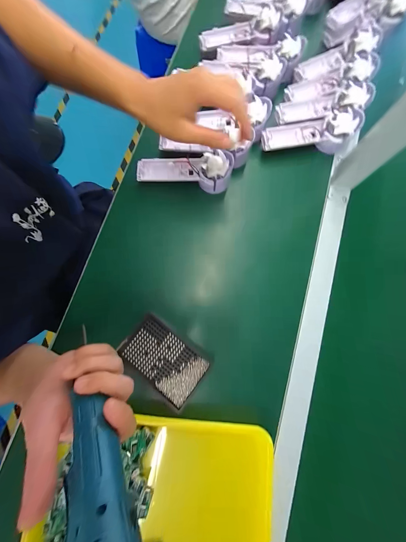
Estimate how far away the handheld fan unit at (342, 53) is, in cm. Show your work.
Endpoints: (294, 74), (382, 32)
True span ≈ 20.5 cm
Span in the image = √((382 - 294)² + (74 - 32)²) = 98 px
Focal length ≈ 190 px
Distance = focal length × true span / span in the image = 190 × 20.5 / 98 = 39.7 cm
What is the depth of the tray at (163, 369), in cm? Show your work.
Endpoints: (134, 331), (196, 387)
True span ≈ 13.5 cm
Span in the image = √((196 - 134)² + (387 - 331)²) = 84 px
Distance = focal length × true span / span in the image = 190 × 13.5 / 84 = 30.5 cm
